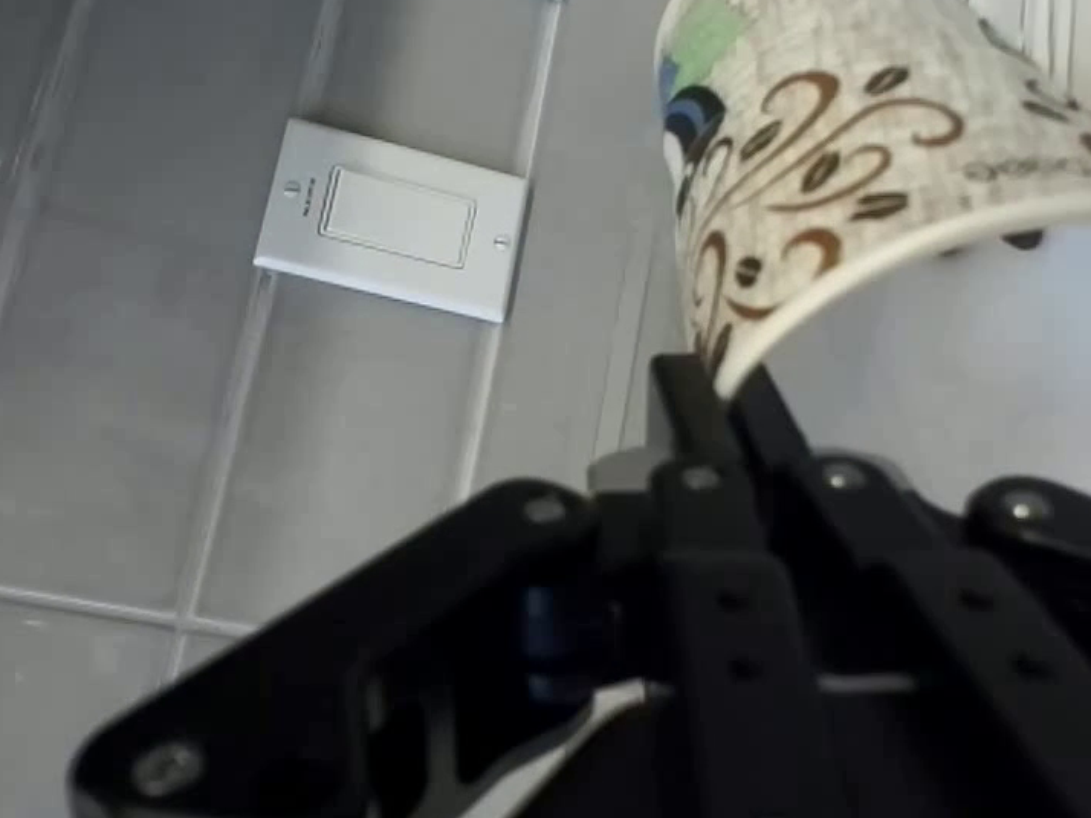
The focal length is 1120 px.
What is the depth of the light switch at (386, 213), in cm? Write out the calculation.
Physical size ≈ 6.7 cm
Edge pixels: (328, 199), (468, 235)
Apparent size = sqrt((468 - 328)^2 + (235 - 199)^2) = 145 px
Distance = focal length * physical size / apparent size = 1120 * 6.7 / 145 = 51.8 cm
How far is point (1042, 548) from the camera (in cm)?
11.5
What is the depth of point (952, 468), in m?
0.19
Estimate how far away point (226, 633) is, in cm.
47.5
